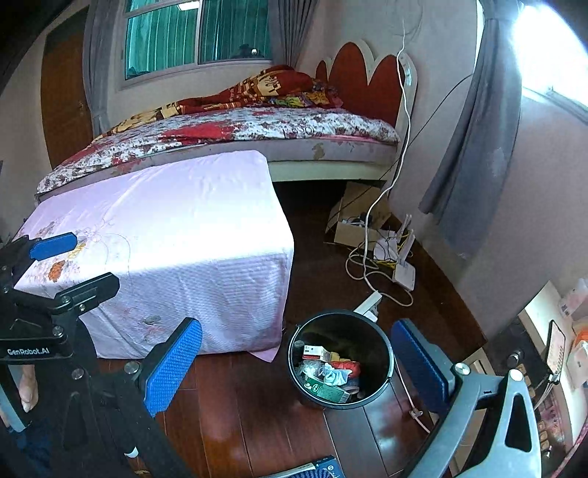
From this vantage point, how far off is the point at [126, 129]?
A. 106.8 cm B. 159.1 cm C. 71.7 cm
A.
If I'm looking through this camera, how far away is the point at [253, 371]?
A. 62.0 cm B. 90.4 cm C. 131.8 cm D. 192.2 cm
A.
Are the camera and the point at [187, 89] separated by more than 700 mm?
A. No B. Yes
B.
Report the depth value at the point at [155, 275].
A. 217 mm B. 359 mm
B.
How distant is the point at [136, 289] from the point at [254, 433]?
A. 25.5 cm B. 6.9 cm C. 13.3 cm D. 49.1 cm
D.
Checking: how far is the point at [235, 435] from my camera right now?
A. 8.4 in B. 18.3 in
B.
